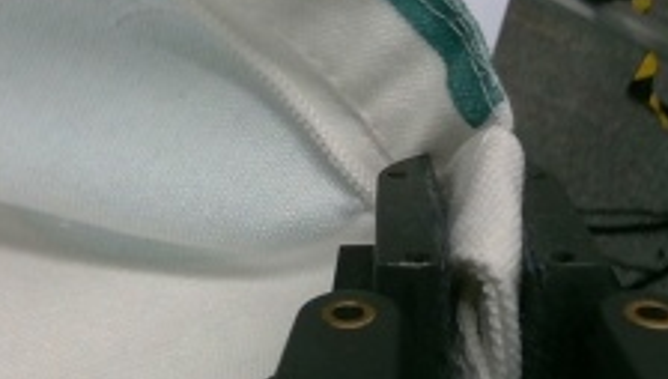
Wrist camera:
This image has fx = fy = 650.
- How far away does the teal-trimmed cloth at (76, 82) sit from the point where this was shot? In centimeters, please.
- 18.0 cm.
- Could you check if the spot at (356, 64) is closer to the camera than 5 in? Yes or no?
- No.
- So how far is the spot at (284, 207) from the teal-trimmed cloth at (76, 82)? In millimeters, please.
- 65 mm.
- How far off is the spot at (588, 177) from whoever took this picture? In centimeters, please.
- 100.5 cm.
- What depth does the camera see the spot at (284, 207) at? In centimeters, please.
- 17.4 cm.
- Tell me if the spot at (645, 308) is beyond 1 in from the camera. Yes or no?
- Yes.
